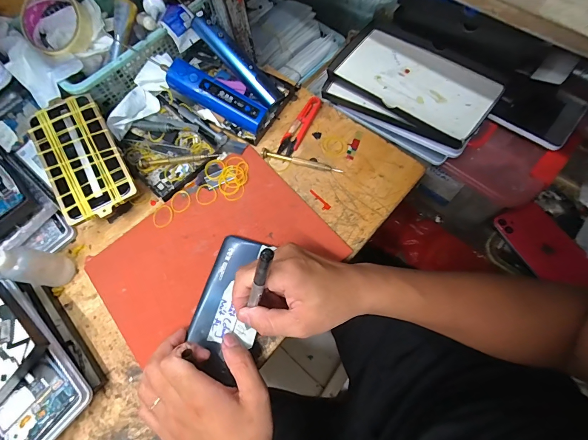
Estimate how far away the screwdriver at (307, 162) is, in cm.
41.7
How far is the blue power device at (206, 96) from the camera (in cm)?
41.9
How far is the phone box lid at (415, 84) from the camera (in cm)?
41.6
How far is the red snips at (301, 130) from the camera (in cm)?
43.6
